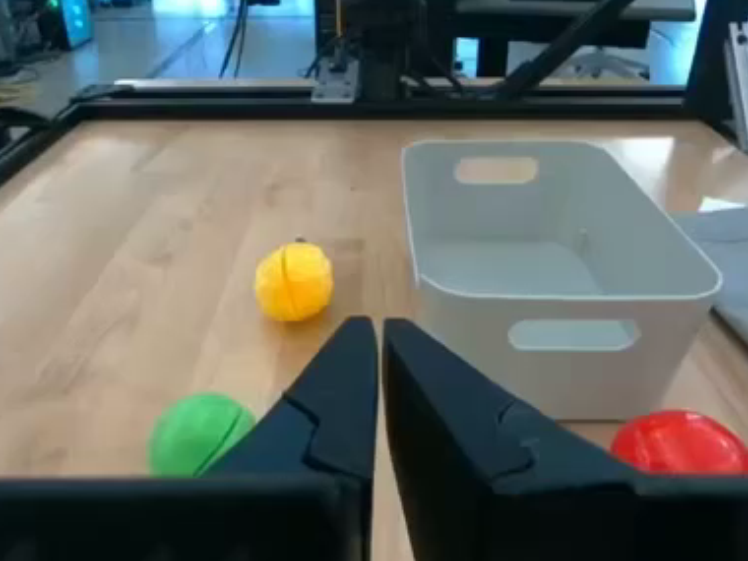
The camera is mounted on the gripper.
- forward gap from the fingertips along the gripper's axis to the tupperware at (556, 264): 12.4 inches
- fingertip-to-tupperware at (556, 264) lateral offset: Right 5.9 inches
